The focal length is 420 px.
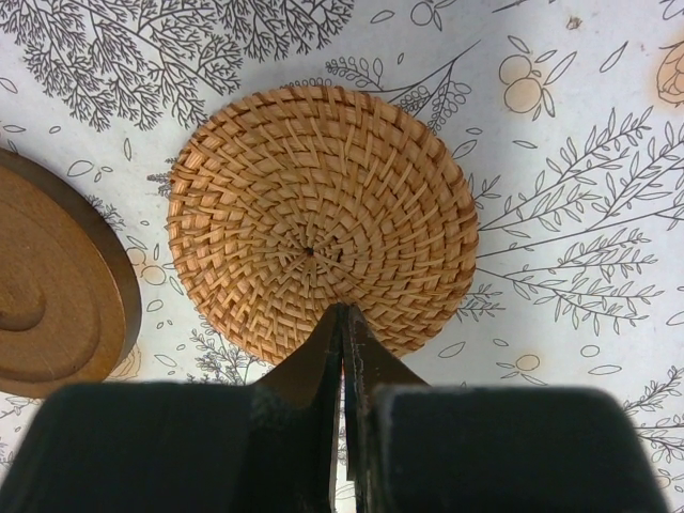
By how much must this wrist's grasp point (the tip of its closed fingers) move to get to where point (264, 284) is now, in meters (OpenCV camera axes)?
(-0.029, -0.010, 0.002)

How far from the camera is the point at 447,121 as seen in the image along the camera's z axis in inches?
4.93

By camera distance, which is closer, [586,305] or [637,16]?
[637,16]

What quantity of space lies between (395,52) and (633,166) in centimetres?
7.9

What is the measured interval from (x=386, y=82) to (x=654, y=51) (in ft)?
0.238

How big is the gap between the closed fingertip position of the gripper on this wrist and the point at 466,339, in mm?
49

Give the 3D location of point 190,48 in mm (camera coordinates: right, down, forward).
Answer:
(-46, -64, 124)

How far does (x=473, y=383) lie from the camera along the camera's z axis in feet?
0.548

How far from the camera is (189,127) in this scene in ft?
0.442

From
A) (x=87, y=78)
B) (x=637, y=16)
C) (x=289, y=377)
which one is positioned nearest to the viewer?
(x=289, y=377)

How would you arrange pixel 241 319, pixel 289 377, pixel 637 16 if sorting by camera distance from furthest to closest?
pixel 241 319, pixel 637 16, pixel 289 377

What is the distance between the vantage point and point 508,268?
0.472ft

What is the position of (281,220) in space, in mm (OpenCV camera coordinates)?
(-21, -14, 139)

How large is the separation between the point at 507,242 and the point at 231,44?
0.106 m

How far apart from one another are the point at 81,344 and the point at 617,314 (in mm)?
206

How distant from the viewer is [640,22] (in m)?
0.109

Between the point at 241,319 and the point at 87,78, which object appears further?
the point at 241,319

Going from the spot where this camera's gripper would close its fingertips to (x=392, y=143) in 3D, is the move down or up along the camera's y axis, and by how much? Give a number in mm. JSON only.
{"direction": "up", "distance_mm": 54}

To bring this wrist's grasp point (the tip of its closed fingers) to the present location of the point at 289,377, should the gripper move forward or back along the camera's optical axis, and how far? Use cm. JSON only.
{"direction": "back", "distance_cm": 6.8}

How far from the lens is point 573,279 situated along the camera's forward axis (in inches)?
5.63

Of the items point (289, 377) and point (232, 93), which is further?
point (232, 93)

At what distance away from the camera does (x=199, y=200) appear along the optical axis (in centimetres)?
14.1

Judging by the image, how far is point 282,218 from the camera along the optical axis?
139mm

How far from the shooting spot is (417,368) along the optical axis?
0.166 m

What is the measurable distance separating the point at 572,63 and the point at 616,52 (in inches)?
0.44

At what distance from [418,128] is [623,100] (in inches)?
2.30

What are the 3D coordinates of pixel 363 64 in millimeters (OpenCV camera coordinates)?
(5, -57, 121)
